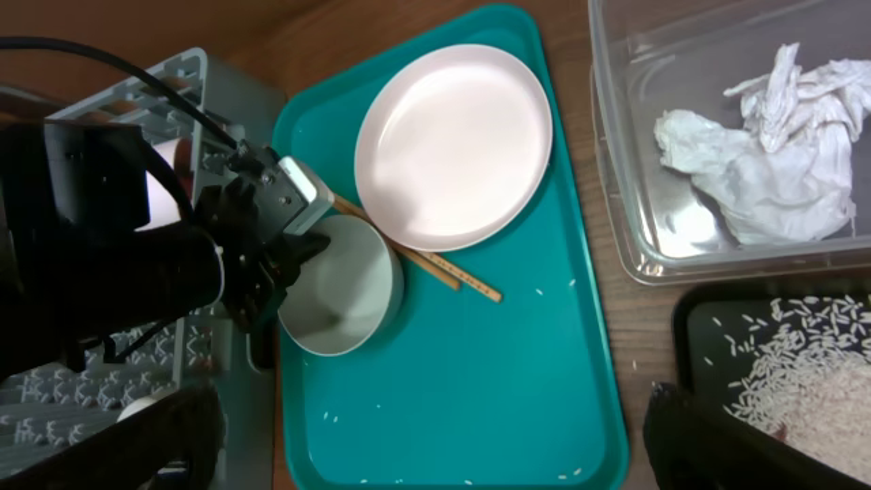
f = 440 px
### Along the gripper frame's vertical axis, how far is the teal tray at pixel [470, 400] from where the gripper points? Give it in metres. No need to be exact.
0.19 metres down

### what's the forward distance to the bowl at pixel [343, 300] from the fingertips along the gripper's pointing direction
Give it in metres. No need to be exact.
Approximately 0.29 metres

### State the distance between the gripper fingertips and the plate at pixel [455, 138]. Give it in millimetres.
Approximately 331 millimetres

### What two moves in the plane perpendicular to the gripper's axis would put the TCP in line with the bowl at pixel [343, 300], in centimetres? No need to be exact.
9 centimetres left and 16 centimetres down

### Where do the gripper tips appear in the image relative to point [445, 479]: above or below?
Above

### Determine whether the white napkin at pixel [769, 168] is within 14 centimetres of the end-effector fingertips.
No

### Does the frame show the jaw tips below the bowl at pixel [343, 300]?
Yes

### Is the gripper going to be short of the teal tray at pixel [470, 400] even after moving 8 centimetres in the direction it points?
Yes

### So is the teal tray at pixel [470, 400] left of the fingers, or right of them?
Right

